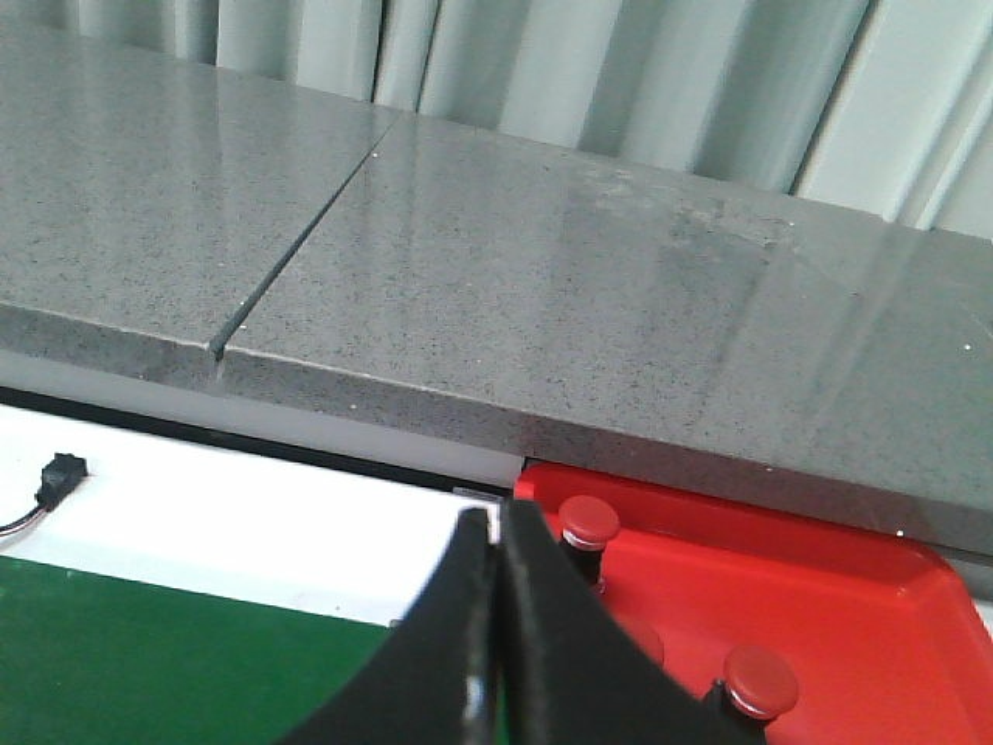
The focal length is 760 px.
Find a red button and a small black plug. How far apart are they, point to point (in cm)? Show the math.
Red button: pixel (764, 689), depth ≈ 38.9 cm
Small black plug: pixel (64, 474), depth ≈ 50.6 cm
Difference across the image ≈ 42.8 cm
Depth difference = 50.6 - 38.9 = 11.7 cm
Total distance = sqrt(difference across the image^2 + depth difference^2) = sqrt(42.8^2 + 11.7^2) = 44.4 cm
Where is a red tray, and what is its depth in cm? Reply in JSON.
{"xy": [874, 621], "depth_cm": 54.9}
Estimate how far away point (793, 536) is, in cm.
56.5
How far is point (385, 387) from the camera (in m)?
0.520
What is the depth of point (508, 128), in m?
1.098
